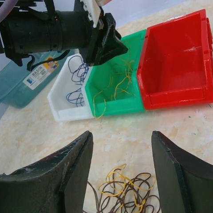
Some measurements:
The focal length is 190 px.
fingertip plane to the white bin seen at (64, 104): 9 in.
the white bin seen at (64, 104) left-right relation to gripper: Left.
